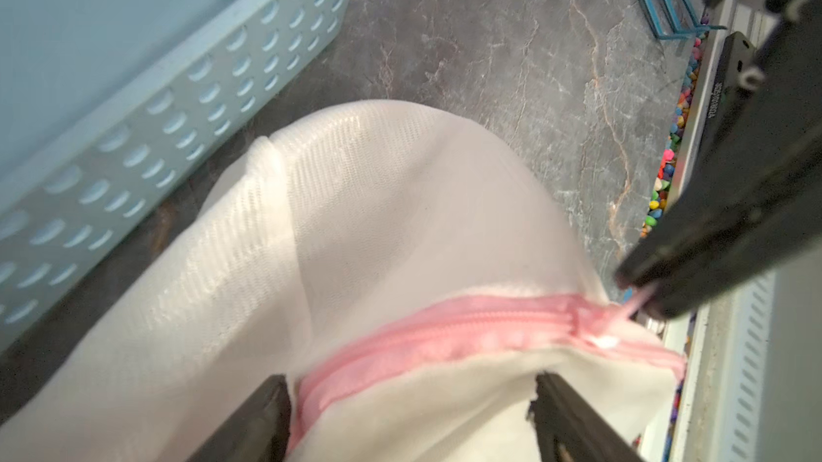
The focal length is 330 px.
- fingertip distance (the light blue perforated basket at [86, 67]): 0.19 meters
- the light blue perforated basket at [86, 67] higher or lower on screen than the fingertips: Higher
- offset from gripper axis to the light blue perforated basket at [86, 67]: Left by 0.15 meters and up by 0.07 meters
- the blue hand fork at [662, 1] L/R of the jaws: Right
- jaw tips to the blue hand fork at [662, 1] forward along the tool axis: 0.30 meters
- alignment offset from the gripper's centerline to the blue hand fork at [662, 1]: Right by 0.24 meters and up by 0.11 meters
